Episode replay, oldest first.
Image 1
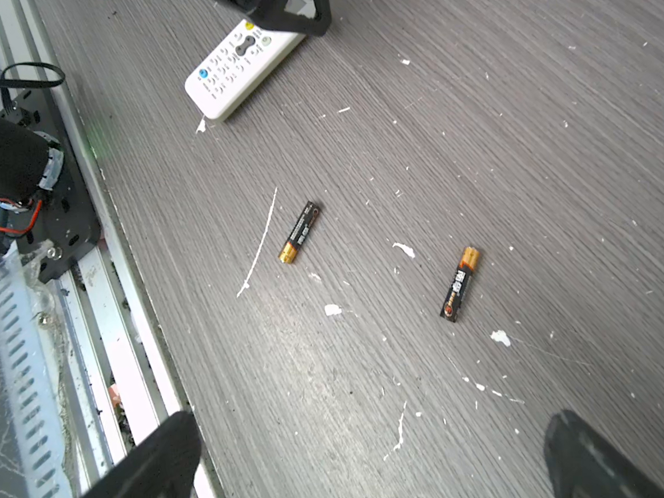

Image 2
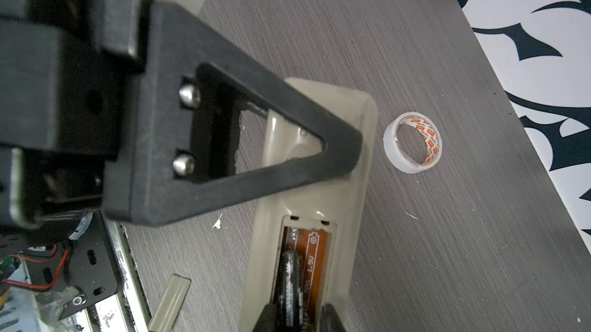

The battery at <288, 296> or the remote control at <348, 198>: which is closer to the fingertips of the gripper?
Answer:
The battery
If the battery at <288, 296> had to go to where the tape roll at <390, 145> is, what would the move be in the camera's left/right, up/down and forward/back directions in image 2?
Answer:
Right: 5.8 inches; up: 4.0 inches; forward: 10.7 inches
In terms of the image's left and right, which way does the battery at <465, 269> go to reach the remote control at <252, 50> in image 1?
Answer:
Left
